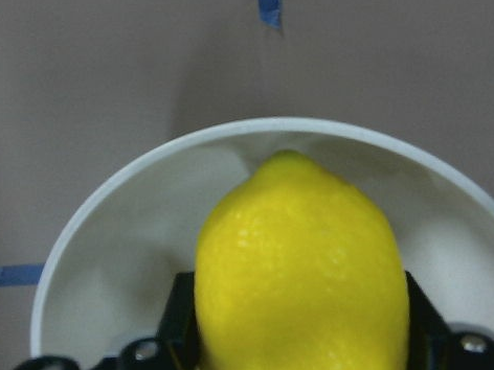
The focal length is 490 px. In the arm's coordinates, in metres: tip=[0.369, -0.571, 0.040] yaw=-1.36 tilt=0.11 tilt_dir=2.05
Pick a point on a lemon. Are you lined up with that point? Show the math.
Lemon: pixel (301, 291)
Going straight down, the gripper lands at: (292, 296)
Error right in the image ~ 0.005 m
Error up in the image ~ 0.017 m
Image right, in the arm's axes = (cos(yaw), sin(yaw)) = (cos(-1.36), sin(-1.36)) = (0.209, -0.978)
Image up, in the arm's axes = (-sin(yaw), cos(yaw)) = (0.978, 0.209)
Move = error right * image right + error up * image up = 0.005 * (0.209, -0.978) + 0.017 * (0.978, 0.209) = (0.018, -0.001) m
New position = tip + move = (0.369, -0.571) + (0.018, -0.001) = (0.387, -0.572) m
Length of the move = sqrt(0.018**2 + (-0.001)**2) = 0.018 m
Lined up (within 0.02 m)? 0.018 < 0.02, so yes
